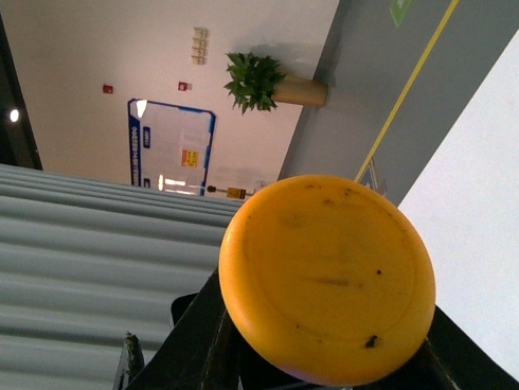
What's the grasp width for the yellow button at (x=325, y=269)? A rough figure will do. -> about 4 cm
